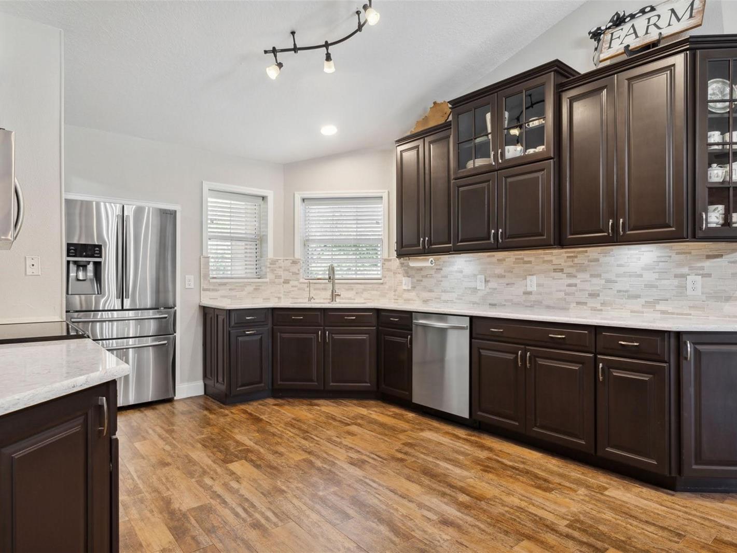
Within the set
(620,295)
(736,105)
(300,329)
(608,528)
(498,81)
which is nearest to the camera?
(608,528)

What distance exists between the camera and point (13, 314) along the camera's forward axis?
8.08 feet

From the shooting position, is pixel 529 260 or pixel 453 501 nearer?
pixel 453 501

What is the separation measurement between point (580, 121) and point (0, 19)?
341 centimetres

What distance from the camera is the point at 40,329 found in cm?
215

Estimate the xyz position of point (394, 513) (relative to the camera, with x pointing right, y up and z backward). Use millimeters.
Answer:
(129, -1153, -2241)

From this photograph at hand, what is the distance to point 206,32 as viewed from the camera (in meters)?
2.86

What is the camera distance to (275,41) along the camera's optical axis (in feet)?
9.91

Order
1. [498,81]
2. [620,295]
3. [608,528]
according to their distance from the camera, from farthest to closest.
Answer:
[498,81], [620,295], [608,528]

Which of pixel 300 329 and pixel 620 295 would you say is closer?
pixel 620 295

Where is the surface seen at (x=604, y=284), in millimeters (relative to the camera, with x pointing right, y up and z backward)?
(1651, -56, -3209)

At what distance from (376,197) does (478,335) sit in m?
2.14

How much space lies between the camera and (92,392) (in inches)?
52.2

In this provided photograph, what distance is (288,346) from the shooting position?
14.5ft

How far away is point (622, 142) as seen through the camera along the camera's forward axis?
285 centimetres

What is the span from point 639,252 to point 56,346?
325 centimetres

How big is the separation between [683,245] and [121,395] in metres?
4.40

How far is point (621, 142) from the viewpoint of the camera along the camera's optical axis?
2.85 meters

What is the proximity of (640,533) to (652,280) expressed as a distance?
1.59 meters

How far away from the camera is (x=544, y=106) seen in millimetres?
3192

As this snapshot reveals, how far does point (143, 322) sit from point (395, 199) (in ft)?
8.74

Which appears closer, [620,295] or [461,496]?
[461,496]

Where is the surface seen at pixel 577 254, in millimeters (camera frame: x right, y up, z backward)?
(1529, 157, -3359)
